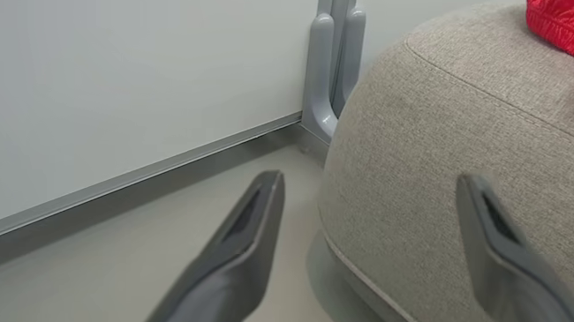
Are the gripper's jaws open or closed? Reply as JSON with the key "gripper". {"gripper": "open"}
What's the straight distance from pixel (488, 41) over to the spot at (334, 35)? 37 centimeters
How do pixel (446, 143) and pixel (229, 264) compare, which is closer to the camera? pixel (229, 264)
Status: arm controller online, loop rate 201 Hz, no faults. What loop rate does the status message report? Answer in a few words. 201 Hz
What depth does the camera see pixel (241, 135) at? 65 centimeters
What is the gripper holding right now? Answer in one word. Nothing
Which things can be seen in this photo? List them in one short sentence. There is a rounded grey fabric seat with a red item on top, a white panel, a grey upright support, a pale floor and two gripper fingers.
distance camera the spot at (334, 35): 67 centimeters
